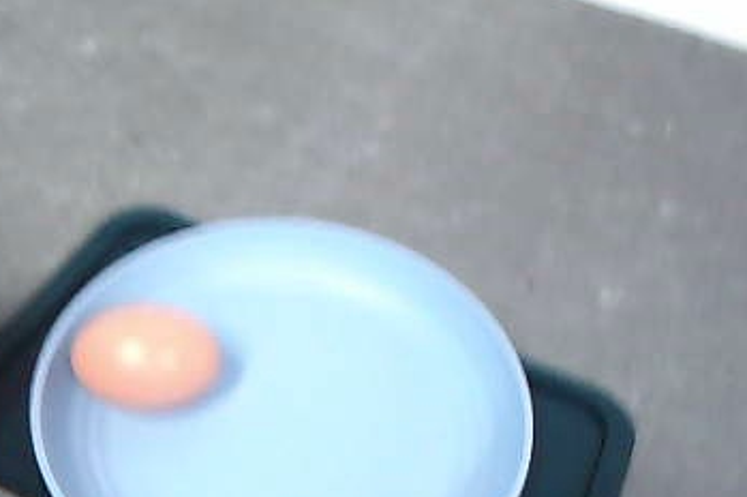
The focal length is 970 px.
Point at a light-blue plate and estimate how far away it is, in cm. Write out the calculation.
Position in the image: (369, 399)
Edge pixels: (30, 395), (531, 437)
Apparent span = √((531 − 30)² + (437 − 395)²) = 503 px
Physical span ≈ 19.9 cm
Distance = focal length × physical span ÷ apparent span = 970 × 19.9 ÷ 503 = 38.4 cm
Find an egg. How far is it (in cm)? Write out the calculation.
Position in the image: (142, 356)
Edge pixels: (71, 356), (219, 356)
Apparent span = 219 − 71 = 148 px
Physical span ≈ 5.9 cm
Distance = focal length × physical span ÷ apparent span = 970 × 5.9 ÷ 148 = 38.7 cm
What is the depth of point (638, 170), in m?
0.566
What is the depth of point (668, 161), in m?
0.574
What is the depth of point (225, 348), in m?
0.430
